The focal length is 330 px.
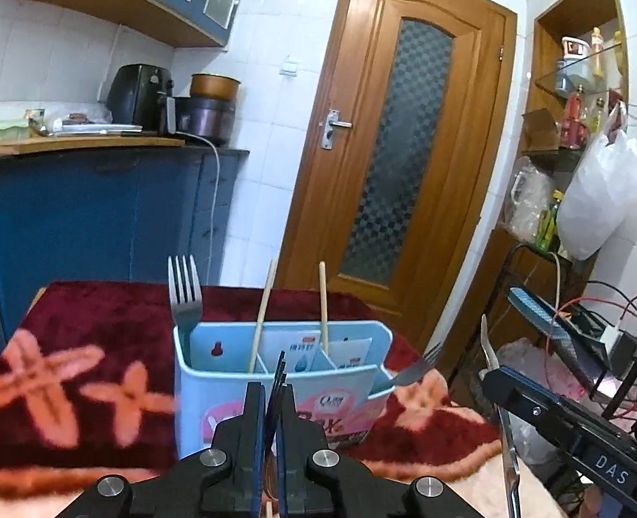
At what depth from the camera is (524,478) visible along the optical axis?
0.905 ft

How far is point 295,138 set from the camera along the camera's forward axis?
148.1cm

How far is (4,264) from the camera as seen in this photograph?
0.417 m

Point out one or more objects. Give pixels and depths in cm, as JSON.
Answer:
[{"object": "fork", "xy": [186, 303], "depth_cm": 22.2}, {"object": "light blue utensil caddy", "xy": [216, 406], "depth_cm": 19.2}, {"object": "red flowered blanket", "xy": [77, 325], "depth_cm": 31.8}, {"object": "wooden door", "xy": [398, 143], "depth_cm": 138.4}]

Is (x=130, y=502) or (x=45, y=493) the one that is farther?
(x=45, y=493)

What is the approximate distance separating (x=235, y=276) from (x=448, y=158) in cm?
122.2

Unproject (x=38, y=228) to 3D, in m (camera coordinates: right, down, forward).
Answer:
(-0.558, -0.087, 0.494)

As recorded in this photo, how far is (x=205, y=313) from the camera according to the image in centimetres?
43.5

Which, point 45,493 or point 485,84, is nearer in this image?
point 45,493

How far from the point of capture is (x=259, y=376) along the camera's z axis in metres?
0.195

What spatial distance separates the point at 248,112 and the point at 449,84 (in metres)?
0.949

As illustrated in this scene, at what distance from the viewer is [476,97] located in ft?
4.213

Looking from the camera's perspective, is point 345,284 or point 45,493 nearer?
point 45,493

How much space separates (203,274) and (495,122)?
1.573 meters

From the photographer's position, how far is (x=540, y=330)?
0.465 meters

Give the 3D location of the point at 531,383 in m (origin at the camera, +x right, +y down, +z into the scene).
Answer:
(0.128, 0.065, 0.154)

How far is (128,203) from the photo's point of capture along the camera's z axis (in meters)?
0.796

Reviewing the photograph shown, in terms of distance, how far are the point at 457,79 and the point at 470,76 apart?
0.250 feet
